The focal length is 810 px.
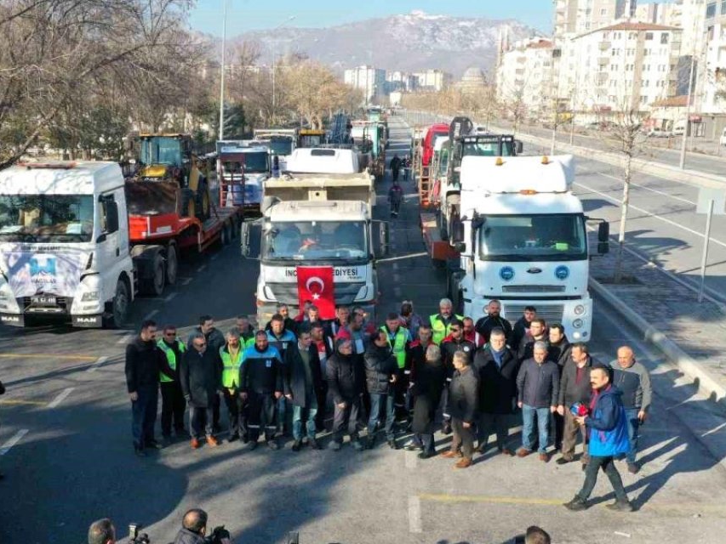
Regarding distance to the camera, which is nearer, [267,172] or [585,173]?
[267,172]

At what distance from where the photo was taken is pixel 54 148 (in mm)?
37246

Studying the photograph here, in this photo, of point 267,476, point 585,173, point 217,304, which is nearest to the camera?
point 267,476

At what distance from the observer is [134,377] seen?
8.78 metres

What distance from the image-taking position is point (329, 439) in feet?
31.8

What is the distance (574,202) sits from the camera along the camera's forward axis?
13496 millimetres

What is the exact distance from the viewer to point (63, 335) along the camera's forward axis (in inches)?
553

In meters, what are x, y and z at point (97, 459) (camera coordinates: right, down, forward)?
(-2.99, 2.12, 8.88)

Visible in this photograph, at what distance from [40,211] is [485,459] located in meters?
8.86

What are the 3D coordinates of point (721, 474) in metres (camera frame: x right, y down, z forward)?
(3.83, 2.18, 9.00)

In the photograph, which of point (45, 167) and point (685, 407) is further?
point (45, 167)

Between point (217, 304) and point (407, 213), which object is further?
point (407, 213)

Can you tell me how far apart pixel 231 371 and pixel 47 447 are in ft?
7.74

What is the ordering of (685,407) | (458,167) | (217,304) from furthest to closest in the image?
(458,167) > (217,304) > (685,407)

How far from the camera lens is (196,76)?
125 ft

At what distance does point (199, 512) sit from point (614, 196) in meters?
34.2

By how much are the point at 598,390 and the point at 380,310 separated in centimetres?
810

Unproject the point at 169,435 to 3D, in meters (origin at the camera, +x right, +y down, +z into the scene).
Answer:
(-2.32, 1.97, 9.52)

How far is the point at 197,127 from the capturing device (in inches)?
2298

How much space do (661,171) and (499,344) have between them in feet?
132

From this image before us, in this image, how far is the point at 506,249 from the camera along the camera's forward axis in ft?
42.7

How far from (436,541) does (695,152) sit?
6255cm

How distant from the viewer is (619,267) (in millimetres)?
18410
